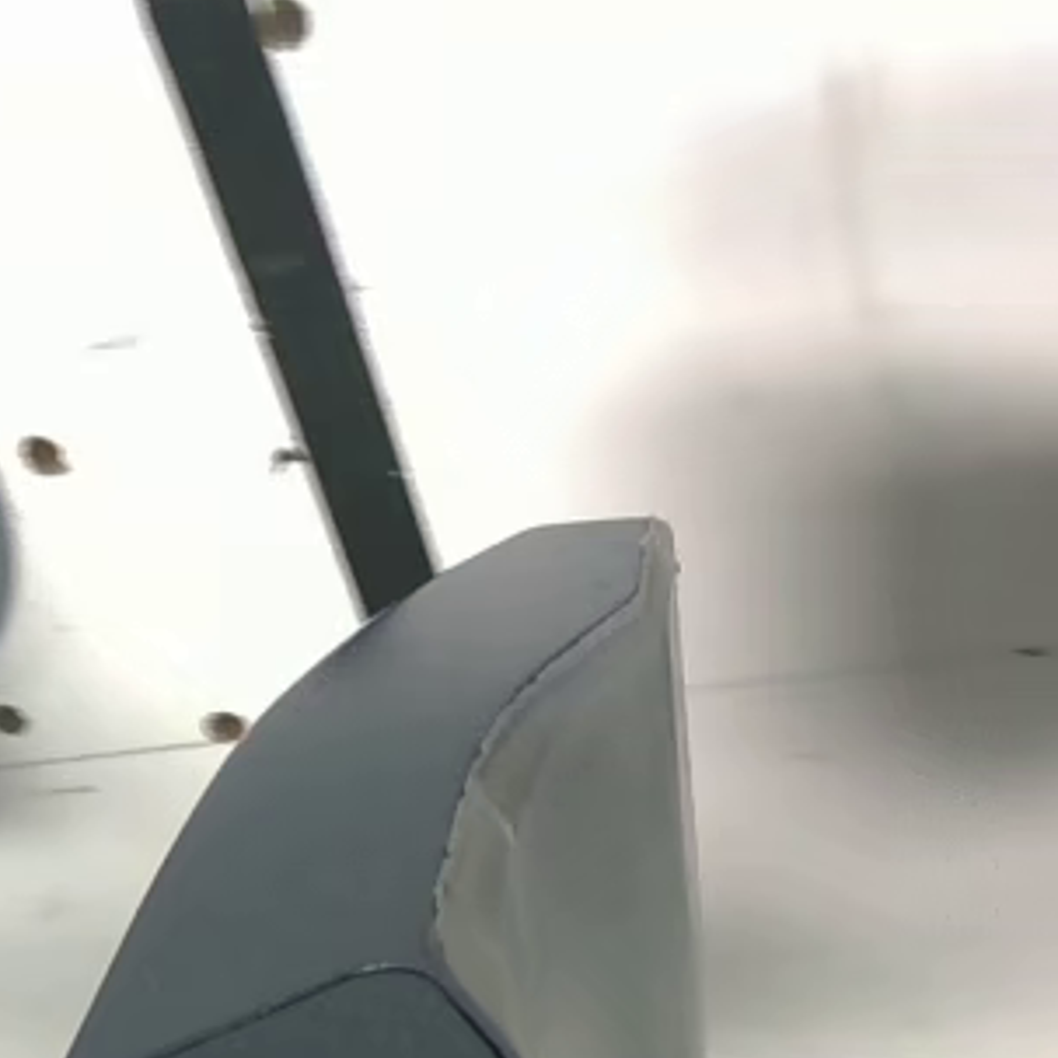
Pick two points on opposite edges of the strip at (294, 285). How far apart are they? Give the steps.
Real span ≈ 1.9 cm
Opposite edges: (248, 303), (340, 269)
Apparent span = √((340 − 248)² + (303 − 269)²) = 98 px
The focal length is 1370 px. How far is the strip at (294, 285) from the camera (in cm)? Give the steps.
Distance = focal length × real span / apparent span = 1370 × 1.9 / 98 = 26.6 cm
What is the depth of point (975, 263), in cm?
24.0
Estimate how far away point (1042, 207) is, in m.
0.234
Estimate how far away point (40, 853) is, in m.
0.332
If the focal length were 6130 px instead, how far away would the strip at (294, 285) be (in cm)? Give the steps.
Distance = focal length × real span / apparent span = 6130 × 1.9 / 98 = 118.8 cm
